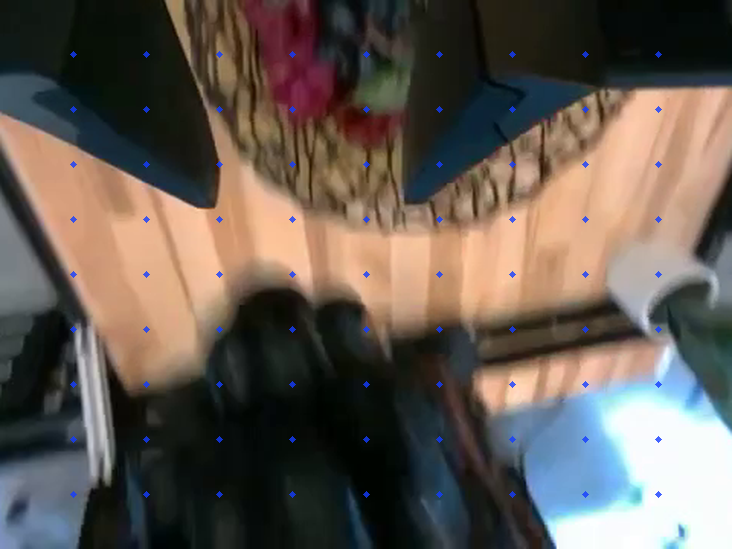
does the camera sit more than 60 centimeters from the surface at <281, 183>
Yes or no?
no
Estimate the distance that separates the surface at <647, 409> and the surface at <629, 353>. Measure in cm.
219.0 centimeters
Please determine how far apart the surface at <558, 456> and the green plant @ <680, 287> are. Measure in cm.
241.3 centimeters
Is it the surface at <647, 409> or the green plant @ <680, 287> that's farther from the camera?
the surface at <647, 409>
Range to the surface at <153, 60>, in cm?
7.8 centimeters
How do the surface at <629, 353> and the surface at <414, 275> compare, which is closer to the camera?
the surface at <414, 275>
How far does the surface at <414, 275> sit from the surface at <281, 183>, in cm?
25.8 centimeters
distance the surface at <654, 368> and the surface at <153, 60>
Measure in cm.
87.7 centimeters
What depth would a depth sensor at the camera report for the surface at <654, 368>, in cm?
78.3 centimeters
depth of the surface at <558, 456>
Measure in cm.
267.3 centimeters
